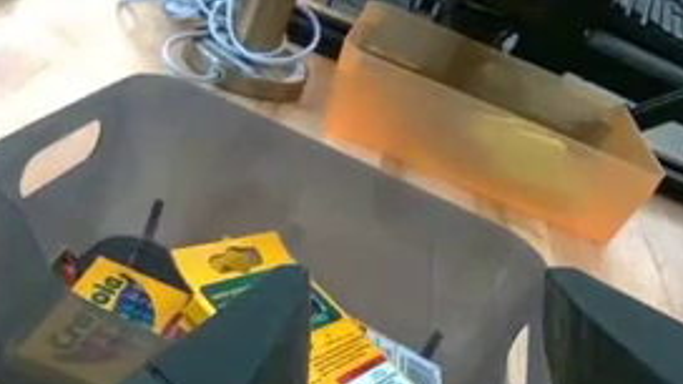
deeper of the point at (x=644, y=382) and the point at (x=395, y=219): The point at (x=395, y=219).
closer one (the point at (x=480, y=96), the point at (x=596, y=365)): The point at (x=596, y=365).
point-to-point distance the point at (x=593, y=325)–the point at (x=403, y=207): 288 mm.
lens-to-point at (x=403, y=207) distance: 376 mm.
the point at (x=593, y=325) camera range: 88 mm.
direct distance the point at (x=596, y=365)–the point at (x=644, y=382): 11 mm.
